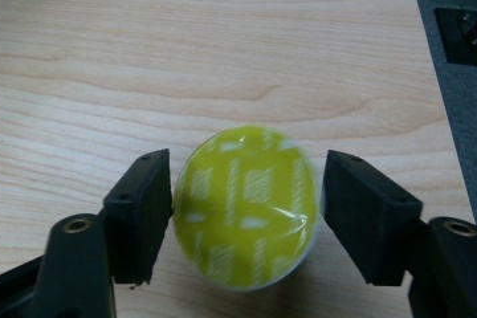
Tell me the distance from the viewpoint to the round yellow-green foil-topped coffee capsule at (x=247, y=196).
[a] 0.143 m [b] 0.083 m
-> b
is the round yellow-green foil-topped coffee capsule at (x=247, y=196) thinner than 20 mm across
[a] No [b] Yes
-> a
